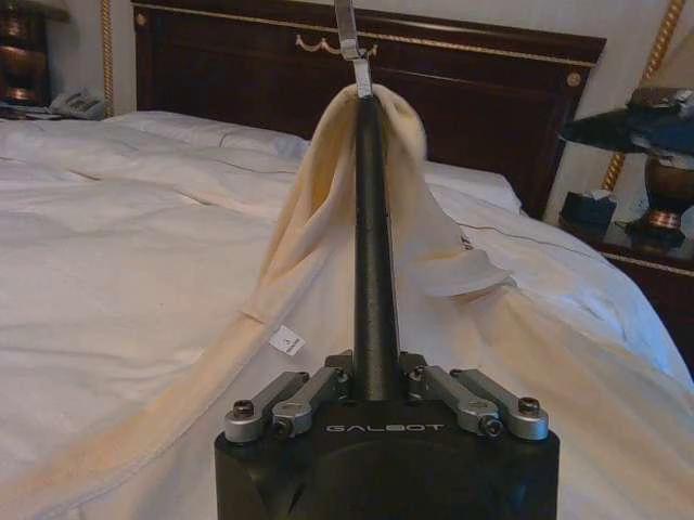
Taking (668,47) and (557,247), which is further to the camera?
(668,47)

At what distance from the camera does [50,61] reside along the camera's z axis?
2176 mm

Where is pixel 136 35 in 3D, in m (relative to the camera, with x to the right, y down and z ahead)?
(-0.971, -1.060, 1.936)

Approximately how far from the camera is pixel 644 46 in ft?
4.934

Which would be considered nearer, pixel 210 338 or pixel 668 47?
pixel 210 338

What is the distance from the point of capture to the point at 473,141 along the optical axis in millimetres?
1712

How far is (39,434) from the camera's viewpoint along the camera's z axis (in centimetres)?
29.5

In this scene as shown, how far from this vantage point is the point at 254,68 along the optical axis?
6.100 feet

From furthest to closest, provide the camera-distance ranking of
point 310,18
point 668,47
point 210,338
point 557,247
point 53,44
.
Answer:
1. point 53,44
2. point 310,18
3. point 668,47
4. point 557,247
5. point 210,338

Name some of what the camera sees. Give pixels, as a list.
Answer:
- hanger [375, 142]
- small white label [287, 342]
- hook [349, 38]

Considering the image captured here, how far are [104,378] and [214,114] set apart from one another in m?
1.845

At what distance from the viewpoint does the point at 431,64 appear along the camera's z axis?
166.2 cm

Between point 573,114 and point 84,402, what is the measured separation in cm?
176.9

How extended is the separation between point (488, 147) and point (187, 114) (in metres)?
1.380

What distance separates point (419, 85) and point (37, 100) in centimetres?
180.2

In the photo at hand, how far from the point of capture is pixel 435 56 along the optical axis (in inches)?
64.96

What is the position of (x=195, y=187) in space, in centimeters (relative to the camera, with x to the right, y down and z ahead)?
(-32.6, -16.8, 91.0)

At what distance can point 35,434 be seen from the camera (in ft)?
0.966
